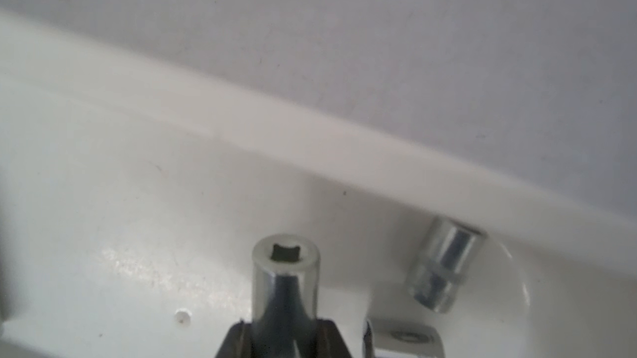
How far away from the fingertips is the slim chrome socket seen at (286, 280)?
3.0 centimeters
